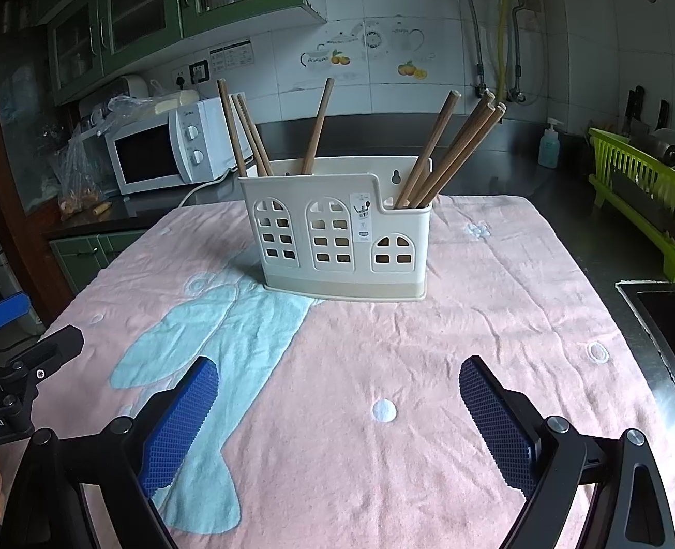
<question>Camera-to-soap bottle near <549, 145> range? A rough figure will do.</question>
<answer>About 78 centimeters</answer>
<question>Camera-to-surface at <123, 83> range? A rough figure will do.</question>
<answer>About 85 centimeters</answer>
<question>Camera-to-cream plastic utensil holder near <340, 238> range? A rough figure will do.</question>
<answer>About 31 centimeters</answer>
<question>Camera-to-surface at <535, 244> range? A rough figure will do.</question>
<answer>About 42 centimeters</answer>
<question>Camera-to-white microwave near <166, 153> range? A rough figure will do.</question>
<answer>About 81 centimeters</answer>
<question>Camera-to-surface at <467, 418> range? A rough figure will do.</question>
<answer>About 22 centimeters</answer>
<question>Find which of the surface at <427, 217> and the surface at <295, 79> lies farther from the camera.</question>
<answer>The surface at <295, 79></answer>
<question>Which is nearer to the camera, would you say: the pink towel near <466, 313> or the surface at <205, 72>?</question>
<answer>The pink towel near <466, 313></answer>
